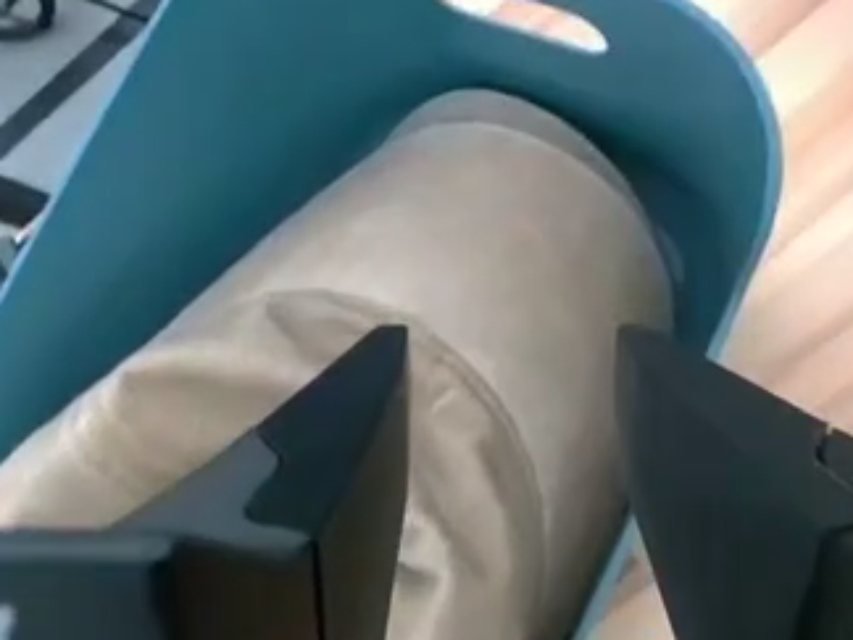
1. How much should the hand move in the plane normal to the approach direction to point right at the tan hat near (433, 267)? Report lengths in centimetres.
left by 1.2 cm, down by 3.6 cm
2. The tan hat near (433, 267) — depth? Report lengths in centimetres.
about 23.3 cm
